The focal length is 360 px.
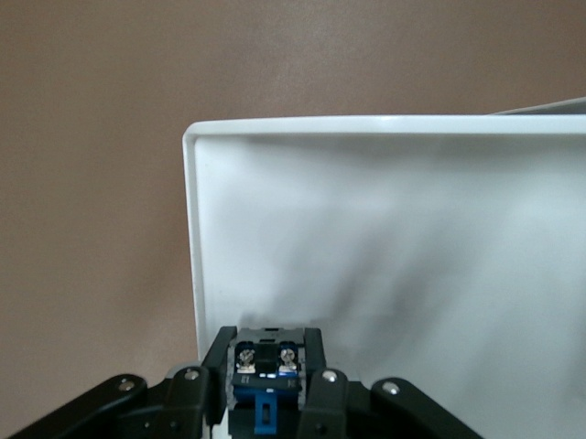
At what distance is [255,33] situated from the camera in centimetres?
28.2

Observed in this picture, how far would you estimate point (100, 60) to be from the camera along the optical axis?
0.298m

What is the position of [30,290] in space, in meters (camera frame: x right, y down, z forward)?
(-0.269, 0.071, 0.356)

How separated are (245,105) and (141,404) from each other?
9.57 inches

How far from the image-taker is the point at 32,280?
0.353 meters

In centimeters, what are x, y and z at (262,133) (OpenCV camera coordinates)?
(-1.4, -3.6, 14.5)

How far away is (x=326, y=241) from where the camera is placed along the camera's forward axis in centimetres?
16.7

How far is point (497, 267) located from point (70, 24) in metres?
0.361

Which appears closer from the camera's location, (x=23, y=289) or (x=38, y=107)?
(x=38, y=107)

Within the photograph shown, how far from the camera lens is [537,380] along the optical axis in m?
0.170

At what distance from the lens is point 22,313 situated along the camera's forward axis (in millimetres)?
363

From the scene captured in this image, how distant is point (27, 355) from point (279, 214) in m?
0.377

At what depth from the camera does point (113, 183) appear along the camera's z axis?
322 mm

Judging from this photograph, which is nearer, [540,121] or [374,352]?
[540,121]

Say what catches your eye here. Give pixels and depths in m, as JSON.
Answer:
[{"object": "red button", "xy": [265, 367], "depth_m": 0.133}]

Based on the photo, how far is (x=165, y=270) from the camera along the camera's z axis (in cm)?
33.8

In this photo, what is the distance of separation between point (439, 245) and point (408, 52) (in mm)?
184

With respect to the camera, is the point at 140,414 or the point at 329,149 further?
the point at 329,149
